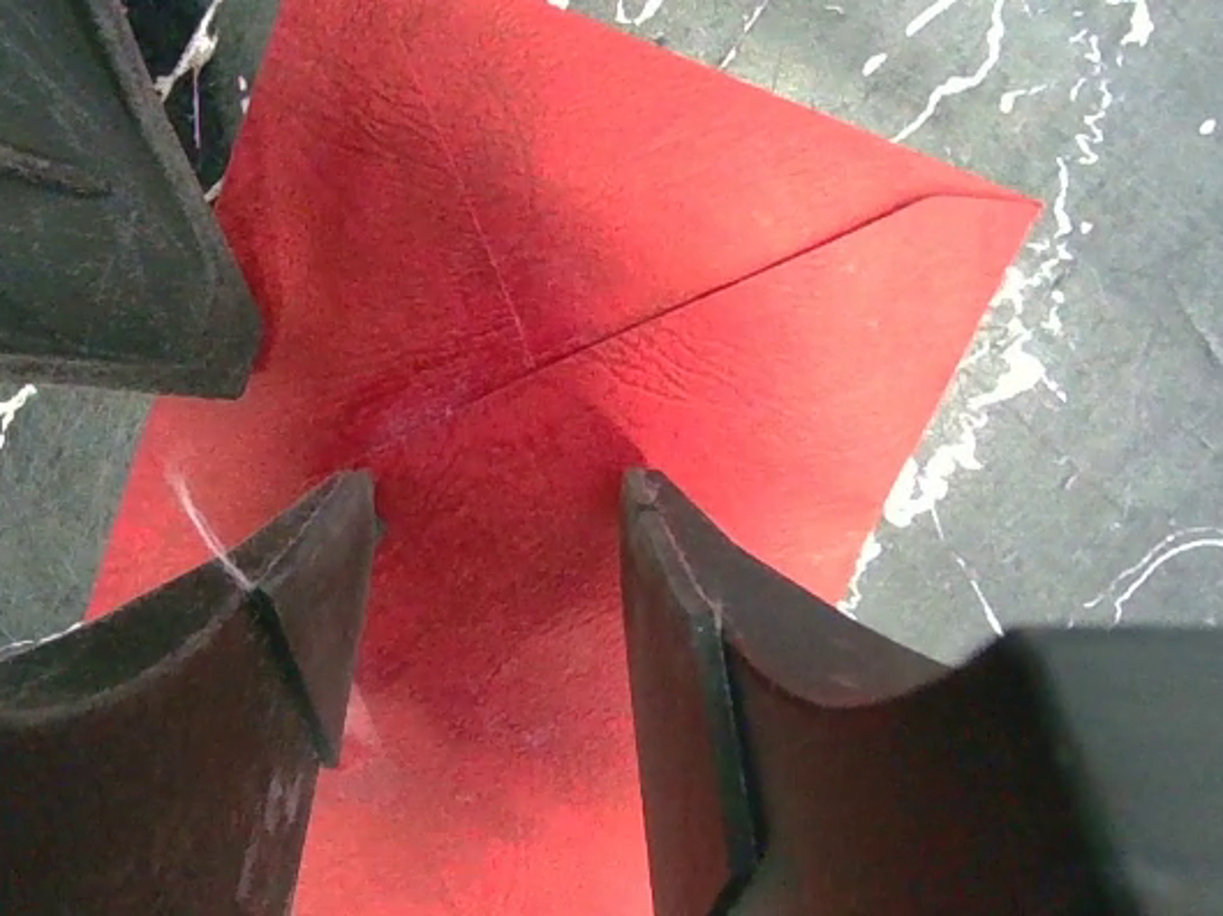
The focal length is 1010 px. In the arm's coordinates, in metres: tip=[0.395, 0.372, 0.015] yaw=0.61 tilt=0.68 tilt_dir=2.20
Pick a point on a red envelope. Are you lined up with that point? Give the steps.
Red envelope: pixel (602, 269)
Spot straight below the gripper: (489, 482)
Gap right in the image ~ 0.017 m
Gap up in the image ~ 0.032 m
Image right, in the arm's axes = (cos(yaw), sin(yaw)) = (cos(0.61), sin(0.61)) = (0.820, 0.573)
Image up, in the arm's axes = (-sin(yaw), cos(yaw)) = (-0.573, 0.820)
Move = gap right * image right + gap up * image up = 0.017 * (0.820, 0.573) + 0.032 * (-0.573, 0.820) = (-0.004, 0.036) m
New position = tip + move = (0.395, 0.372) + (-0.004, 0.036) = (0.391, 0.408) m
Distance to move = sqrt((-0.004)**2 + 0.036**2) = 0.036 m
Lined up (within 0.02 m)? 0.036 >= 0.02, so no
